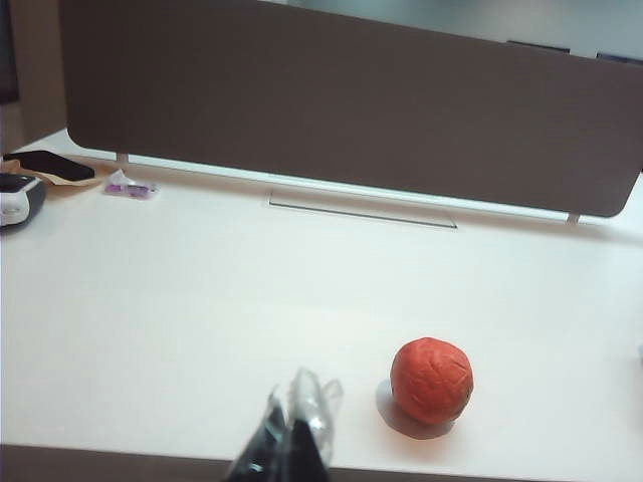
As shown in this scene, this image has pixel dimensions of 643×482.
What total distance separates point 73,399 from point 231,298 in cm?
20.3

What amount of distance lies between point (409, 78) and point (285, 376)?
0.65 meters

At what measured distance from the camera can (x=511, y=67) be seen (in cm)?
88.1

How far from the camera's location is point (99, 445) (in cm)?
34.7

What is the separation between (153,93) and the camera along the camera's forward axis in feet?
2.83

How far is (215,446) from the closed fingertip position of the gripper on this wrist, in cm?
30.5

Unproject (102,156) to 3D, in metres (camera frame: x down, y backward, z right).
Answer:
(-0.178, -0.948, -0.469)

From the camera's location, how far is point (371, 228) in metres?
0.82

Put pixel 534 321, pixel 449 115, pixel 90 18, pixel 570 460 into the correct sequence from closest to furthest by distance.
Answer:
pixel 570 460, pixel 534 321, pixel 90 18, pixel 449 115

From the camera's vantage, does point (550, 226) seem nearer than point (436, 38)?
No

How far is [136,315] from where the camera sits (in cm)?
49.3

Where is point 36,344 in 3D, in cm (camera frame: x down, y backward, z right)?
(9.6, -43.0, -27.5)

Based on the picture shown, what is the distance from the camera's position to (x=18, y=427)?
34.8 cm

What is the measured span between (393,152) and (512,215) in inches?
12.19

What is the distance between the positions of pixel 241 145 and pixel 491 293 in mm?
556

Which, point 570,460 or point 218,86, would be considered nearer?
point 570,460

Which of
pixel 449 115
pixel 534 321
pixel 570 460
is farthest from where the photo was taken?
pixel 449 115

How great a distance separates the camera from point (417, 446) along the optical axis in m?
0.39

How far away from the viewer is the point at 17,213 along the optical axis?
589mm

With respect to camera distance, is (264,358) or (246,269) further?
(246,269)

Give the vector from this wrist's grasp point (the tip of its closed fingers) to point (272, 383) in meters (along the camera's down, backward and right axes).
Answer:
(0.096, -0.340, -0.045)

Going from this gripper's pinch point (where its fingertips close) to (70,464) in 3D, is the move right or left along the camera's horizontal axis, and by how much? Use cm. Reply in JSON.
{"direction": "left", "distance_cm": 18.1}

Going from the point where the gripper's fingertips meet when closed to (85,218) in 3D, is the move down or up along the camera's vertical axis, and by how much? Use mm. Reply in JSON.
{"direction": "up", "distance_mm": 73}

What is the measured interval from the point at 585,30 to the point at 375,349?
3998 mm

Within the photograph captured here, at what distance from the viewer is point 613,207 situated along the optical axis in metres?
1.03

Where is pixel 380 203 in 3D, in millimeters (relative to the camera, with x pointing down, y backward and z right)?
(-82, -951, 105)

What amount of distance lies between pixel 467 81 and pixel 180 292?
67.3 centimetres
